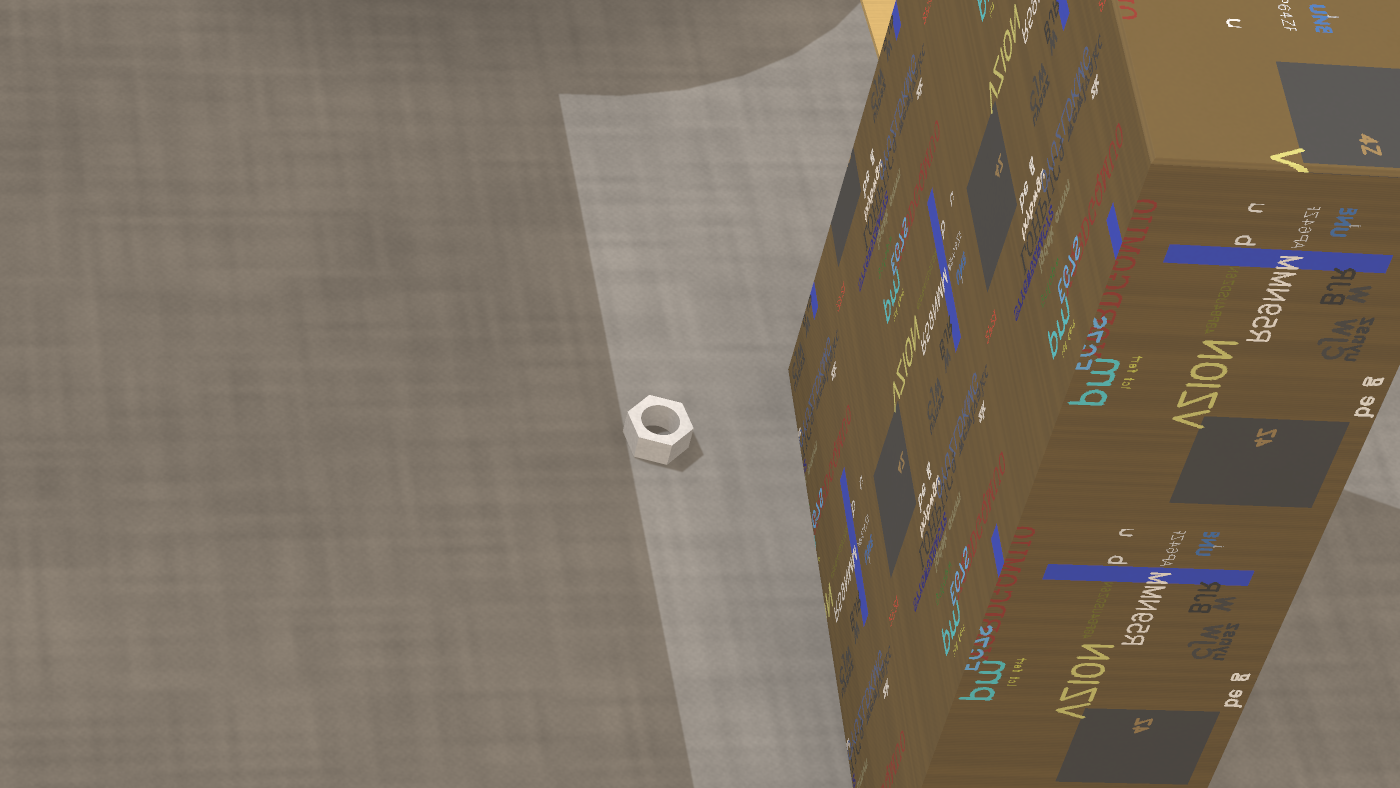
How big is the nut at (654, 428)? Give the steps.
True size ≈ 1.5 cm
Opposite edges: (625, 421), (690, 437)
Apparent size = √((690 − 625)² + (437 − 421)²) = 67 px
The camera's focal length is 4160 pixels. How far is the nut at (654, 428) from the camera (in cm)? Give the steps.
Distance = focal length × true size / apparent size = 4160 × 1.5 / 67 = 93.1 cm
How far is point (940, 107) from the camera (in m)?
0.81
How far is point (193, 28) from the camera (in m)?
0.97
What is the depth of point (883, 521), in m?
0.84
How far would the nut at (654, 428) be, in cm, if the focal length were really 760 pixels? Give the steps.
Distance = focal length × true size / apparent size = 760 × 1.5 / 67 = 17.0 cm
